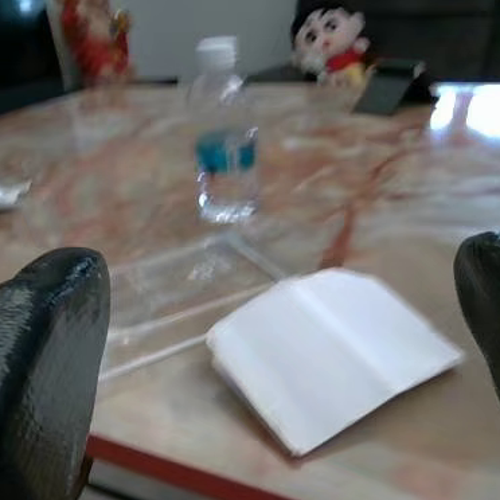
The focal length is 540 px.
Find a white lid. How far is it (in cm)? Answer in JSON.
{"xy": [217, 53], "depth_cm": 39.4}
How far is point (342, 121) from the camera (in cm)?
71.8
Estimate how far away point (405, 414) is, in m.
0.25
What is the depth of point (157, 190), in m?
0.54
